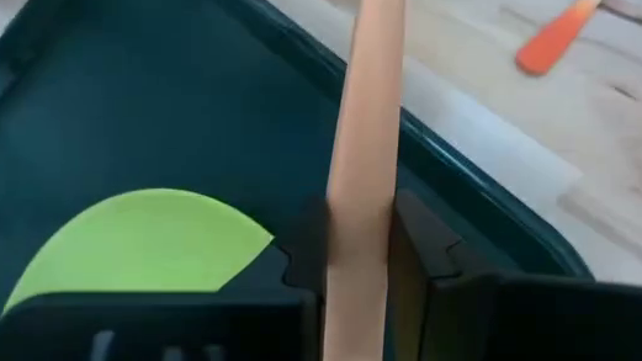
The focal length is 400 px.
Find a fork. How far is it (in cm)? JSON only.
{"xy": [364, 154], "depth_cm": 10.3}
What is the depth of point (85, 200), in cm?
29.2
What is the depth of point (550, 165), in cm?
20.1
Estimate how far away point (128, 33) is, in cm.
31.8
